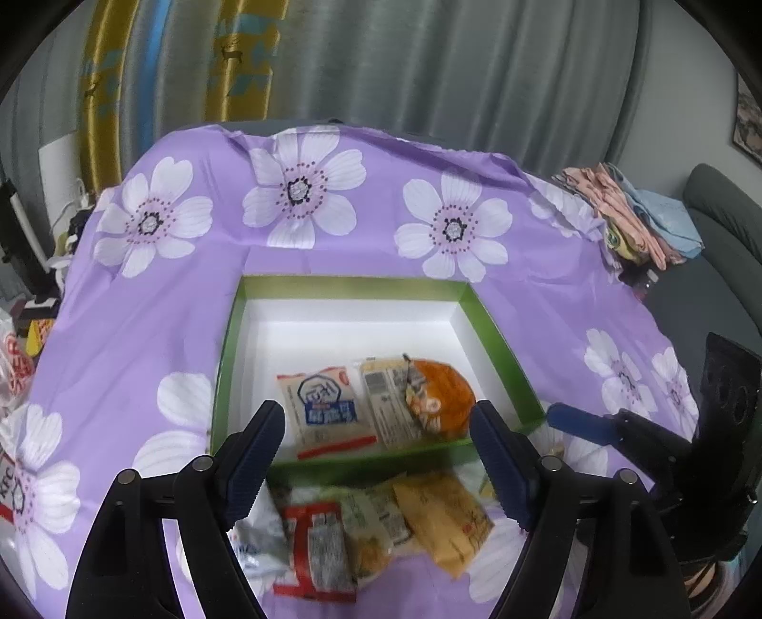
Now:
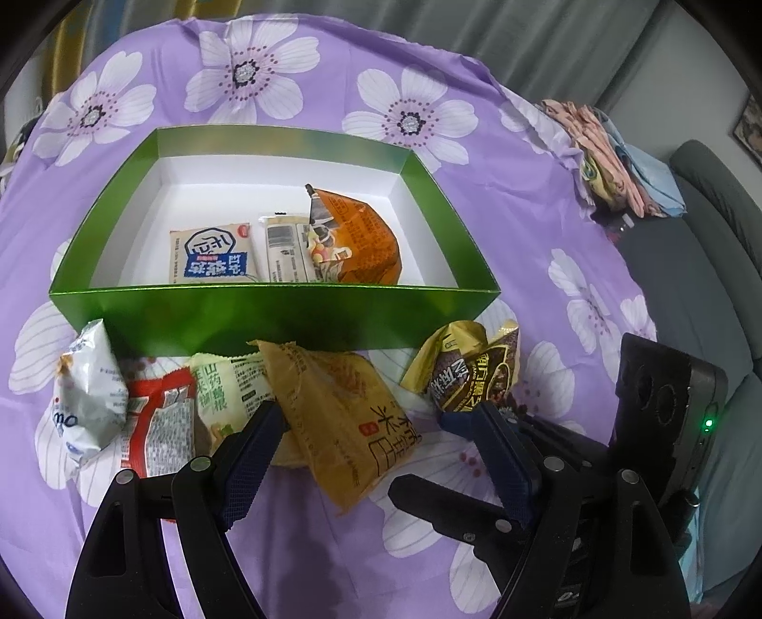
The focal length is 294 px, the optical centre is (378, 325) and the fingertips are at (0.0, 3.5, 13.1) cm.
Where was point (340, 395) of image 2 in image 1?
[449, 512]
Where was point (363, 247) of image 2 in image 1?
[449, 400]
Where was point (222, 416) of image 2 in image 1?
[366, 531]
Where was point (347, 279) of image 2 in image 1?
[450, 437]
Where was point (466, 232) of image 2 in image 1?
[517, 366]
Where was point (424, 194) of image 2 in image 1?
[480, 322]
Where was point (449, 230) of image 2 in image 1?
[504, 362]
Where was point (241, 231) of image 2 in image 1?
[342, 378]
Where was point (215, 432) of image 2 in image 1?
[363, 542]
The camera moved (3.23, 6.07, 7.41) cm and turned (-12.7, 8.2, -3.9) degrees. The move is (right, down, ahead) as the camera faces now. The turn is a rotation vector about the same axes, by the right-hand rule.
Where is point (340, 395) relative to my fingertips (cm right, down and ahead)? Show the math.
In image 1: (449, 512)
Lens distortion: too large to triangulate
Depth ≈ 12.8 cm
Right of the camera ≈ -1.7 cm
Down from the camera ≈ 3.2 cm
Offset = (right, down, depth) - fingertips = (-1.7, 3.2, 12.8) - (0.0, 3.5, 13.1) = (-1.7, -0.3, -0.3) cm
Would closing now pinch that exact spot? yes
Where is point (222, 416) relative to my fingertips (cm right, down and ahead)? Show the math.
In image 1: (366, 531)
Lens distortion: too large to triangulate
Depth ≈ 12.3 cm
Right of the camera ≈ -7.5 cm
Down from the camera ≈ 4.4 cm
Offset = (right, down, depth) - fingertips = (-7.5, 4.4, 12.3) - (0.0, 3.5, 13.1) = (-7.5, 0.9, -0.8) cm
Would closing now pinch that exact spot? no
